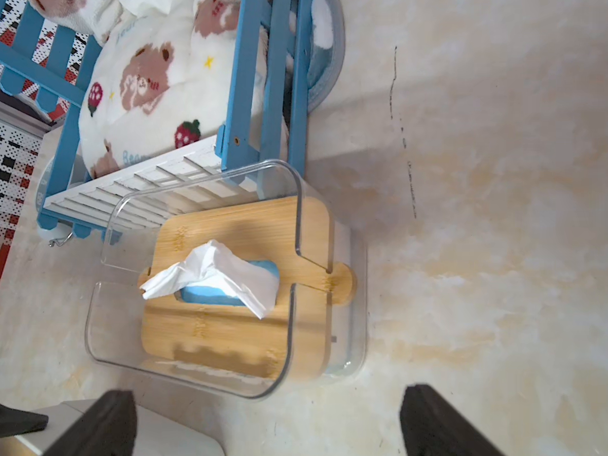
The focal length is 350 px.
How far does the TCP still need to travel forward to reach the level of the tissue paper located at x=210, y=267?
4.7 in
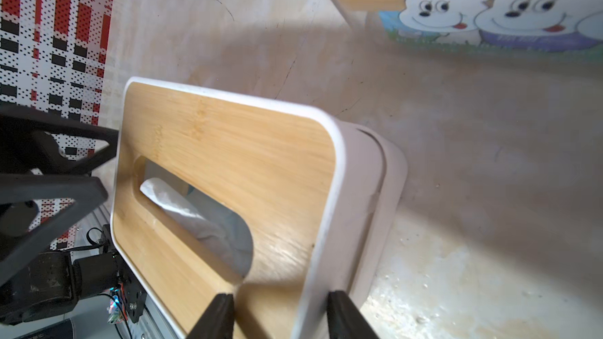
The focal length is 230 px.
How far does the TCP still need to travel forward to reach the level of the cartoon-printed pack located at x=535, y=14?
1.7 in
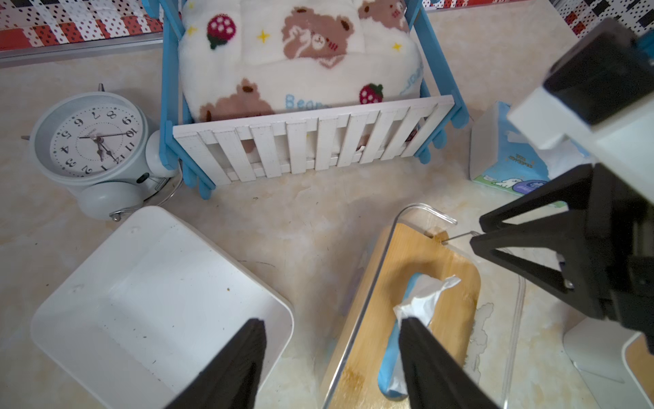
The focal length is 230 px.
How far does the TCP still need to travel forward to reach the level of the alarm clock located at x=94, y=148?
6.9 in
